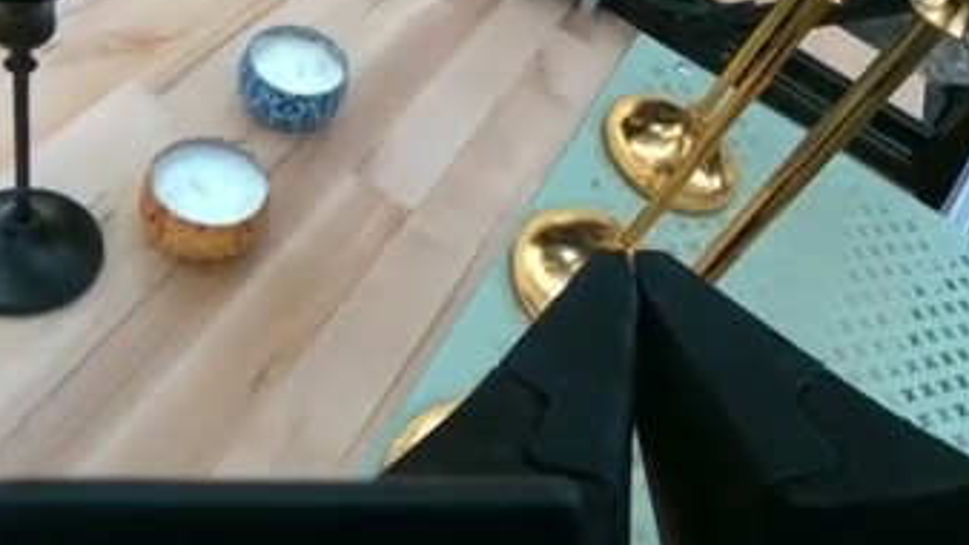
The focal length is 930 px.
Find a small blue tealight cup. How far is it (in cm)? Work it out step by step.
Location: (293, 67)
Edges: (239, 78), (348, 78)
Apparent size = 348 - 239 = 109 px
Actual size: about 6.5 cm
Distance = focal length * actual size / apparent size = 930 * 6.5 / 109 = 55.5 cm
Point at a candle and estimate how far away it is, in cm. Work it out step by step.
Location: (204, 185)
Edges: (179, 257), (223, 145)
Apparent size = sqrt((223 - 179)^2 + (257 - 145)^2) = 120 px
Actual size: about 6.4 cm
Distance = focal length * actual size / apparent size = 930 * 6.4 / 120 = 49.6 cm
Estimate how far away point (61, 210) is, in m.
0.46
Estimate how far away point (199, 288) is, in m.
0.47
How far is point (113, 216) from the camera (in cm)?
48.3
